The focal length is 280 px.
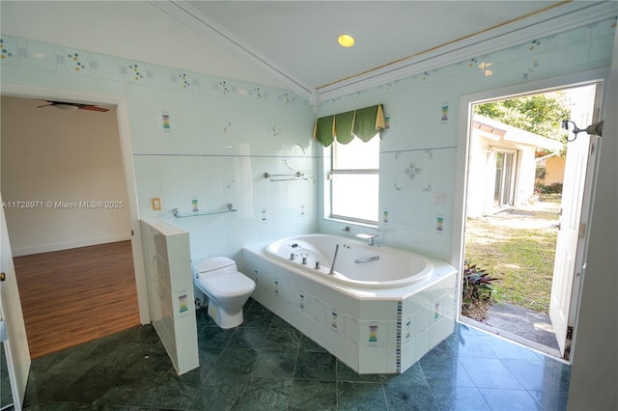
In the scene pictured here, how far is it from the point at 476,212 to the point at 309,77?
192 inches

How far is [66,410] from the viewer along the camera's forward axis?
166 cm

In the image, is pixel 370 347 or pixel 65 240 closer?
pixel 370 347

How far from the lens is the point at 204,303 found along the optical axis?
9.41ft

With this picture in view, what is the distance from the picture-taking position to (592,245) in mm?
574

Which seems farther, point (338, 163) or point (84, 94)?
point (338, 163)

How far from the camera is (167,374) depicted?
76.2 inches

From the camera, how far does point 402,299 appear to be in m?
1.85

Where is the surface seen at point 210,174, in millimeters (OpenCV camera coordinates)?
(-982, -311, 2754)

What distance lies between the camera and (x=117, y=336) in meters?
2.38

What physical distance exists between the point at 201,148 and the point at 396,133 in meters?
1.90

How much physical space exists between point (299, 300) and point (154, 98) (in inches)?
84.2

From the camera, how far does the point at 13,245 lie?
4.44 meters

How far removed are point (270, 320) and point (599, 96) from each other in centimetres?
292

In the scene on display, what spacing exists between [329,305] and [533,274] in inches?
123

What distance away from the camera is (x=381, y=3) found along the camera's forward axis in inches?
76.3

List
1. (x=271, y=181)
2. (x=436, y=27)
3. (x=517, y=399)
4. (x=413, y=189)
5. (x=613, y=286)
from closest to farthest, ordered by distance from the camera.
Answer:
(x=613, y=286) < (x=517, y=399) < (x=436, y=27) < (x=413, y=189) < (x=271, y=181)

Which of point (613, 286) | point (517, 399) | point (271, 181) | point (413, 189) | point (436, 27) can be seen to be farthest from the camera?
point (271, 181)

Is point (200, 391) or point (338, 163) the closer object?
point (200, 391)

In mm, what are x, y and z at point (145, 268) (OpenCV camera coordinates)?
(-1446, 559, 2453)

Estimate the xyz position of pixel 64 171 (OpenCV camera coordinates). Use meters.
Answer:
(-4.18, -0.59, 4.74)

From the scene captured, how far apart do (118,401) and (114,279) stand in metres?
2.31

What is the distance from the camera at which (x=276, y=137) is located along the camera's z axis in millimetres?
3195
